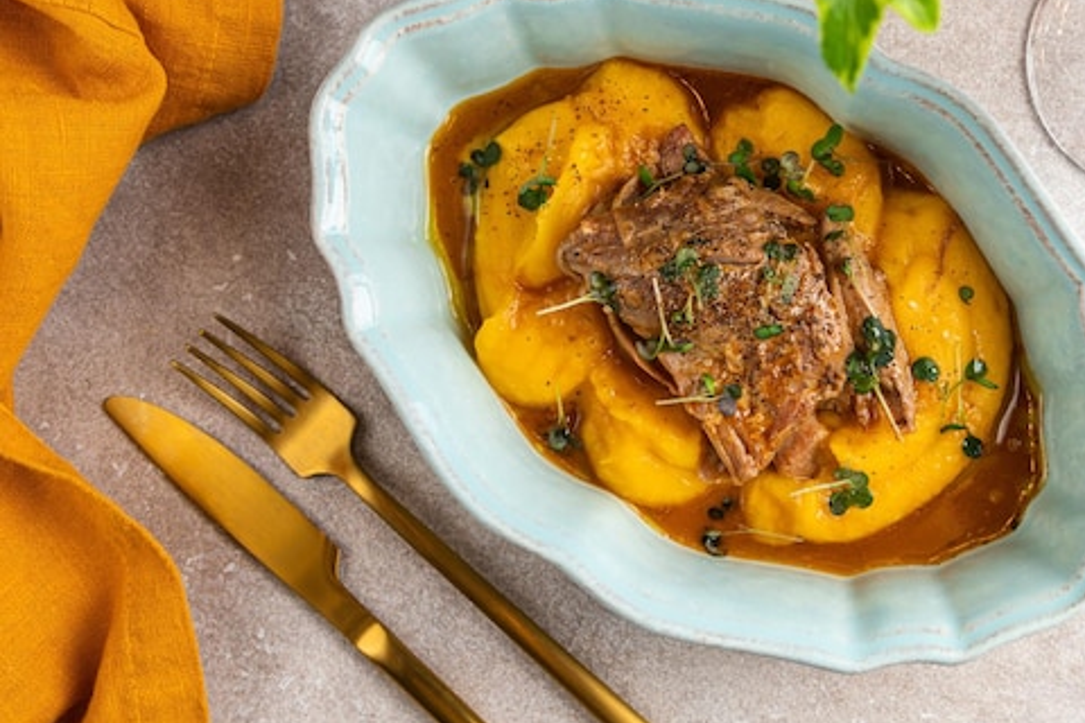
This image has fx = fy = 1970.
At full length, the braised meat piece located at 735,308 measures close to ten centimetres.
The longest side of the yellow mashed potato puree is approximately twenty centimetres.
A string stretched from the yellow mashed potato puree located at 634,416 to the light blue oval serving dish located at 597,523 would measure three centimetres.
